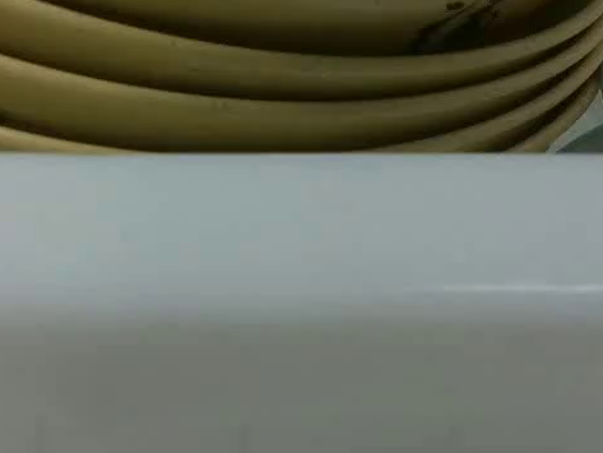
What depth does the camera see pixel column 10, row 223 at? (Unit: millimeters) 126
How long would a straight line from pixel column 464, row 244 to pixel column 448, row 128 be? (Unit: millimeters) 116
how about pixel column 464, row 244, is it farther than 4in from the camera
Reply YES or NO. YES.
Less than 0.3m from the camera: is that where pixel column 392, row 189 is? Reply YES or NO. YES.
